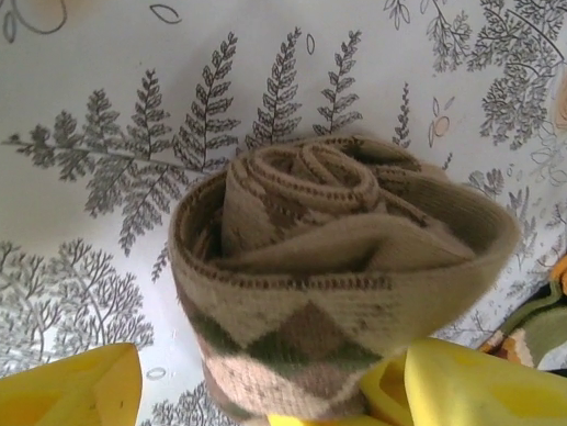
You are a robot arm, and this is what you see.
1. Depth to the fern-print tabletop at x=76, y=85, please. I need it in cm.
About 8.7 centimetres.
2. What's the extra depth of the spot at x=473, y=135 beyond the rolled argyle sock at x=338, y=260? I need it in cm.
About 8.0 centimetres.
3. Need to know the nearer one: the spot at x=557, y=404 or the spot at x=416, y=52.
The spot at x=557, y=404.
4. How far is the spot at x=105, y=278 from me, looking through this camera? I need it in cm.
About 11.3 centimetres.
5. From where the camera stands, is the spot at x=287, y=247 or the spot at x=395, y=391 closer?
The spot at x=287, y=247.
6. How far into the scene is the spot at x=167, y=376, counting from the camera? I need it in cm.
About 14.3 centimetres.
7. What's the 3D distance the fern-print tabletop at x=76, y=85 to the spot at x=473, y=135? I need it in cm.
About 14.3 centimetres.
